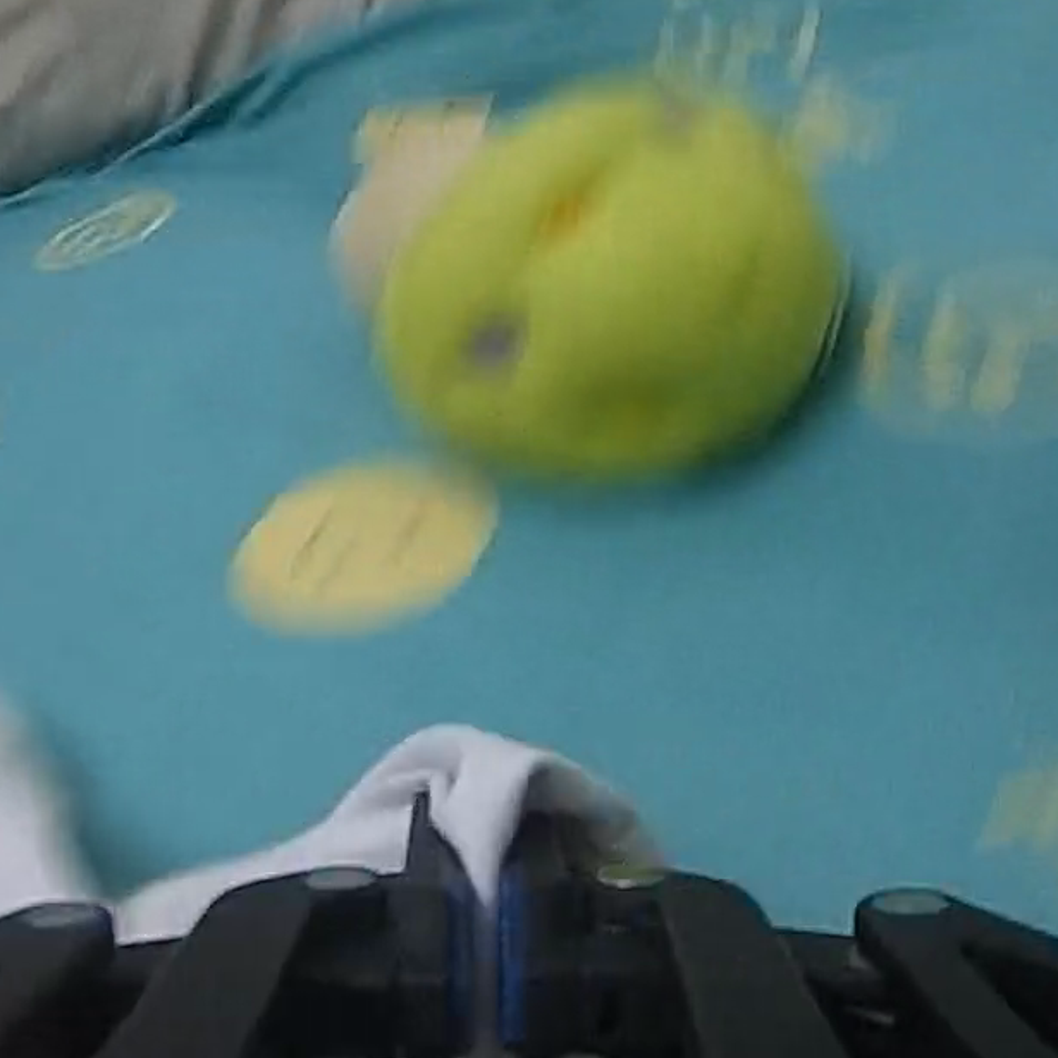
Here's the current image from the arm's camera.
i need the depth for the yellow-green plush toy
Approximately 13 inches.
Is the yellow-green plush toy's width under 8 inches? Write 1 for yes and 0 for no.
1
